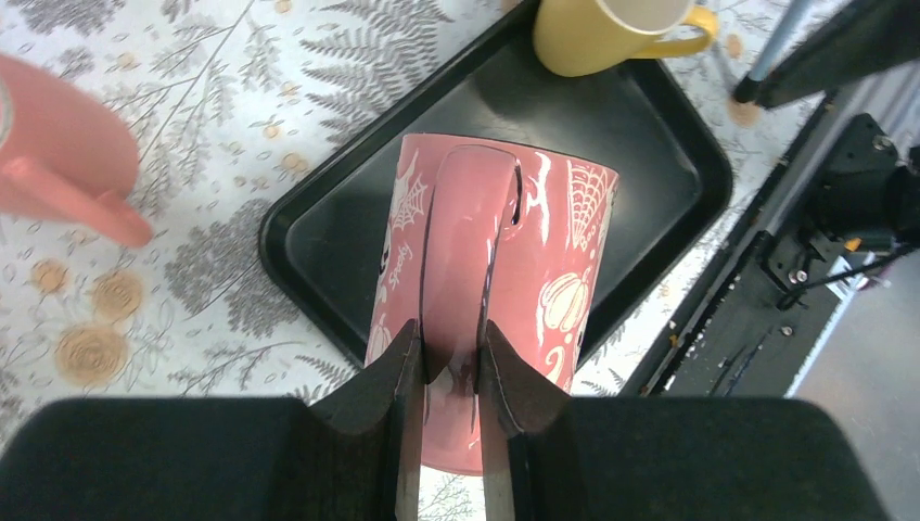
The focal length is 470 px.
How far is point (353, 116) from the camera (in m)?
0.34
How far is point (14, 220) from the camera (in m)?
0.28
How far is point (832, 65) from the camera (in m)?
0.13
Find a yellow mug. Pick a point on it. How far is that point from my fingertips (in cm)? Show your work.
Where the fingertips would meet: pixel (455, 324), depth ≈ 14.9 cm
Yellow mug: pixel (592, 33), depth ≈ 30.1 cm
Forward = object depth − fingertip depth = 30.1 − 14.9 = 15.2 cm
Right of the fingertips ≈ 8.7 cm
Down from the fingertips ≈ -17.0 cm
Total distance = √(forward² + right² + down²) = √(15.2² + 8.7² + (-17.0)²) = 24.4 cm
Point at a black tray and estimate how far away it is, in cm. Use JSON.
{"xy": [614, 116], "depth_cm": 39.7}
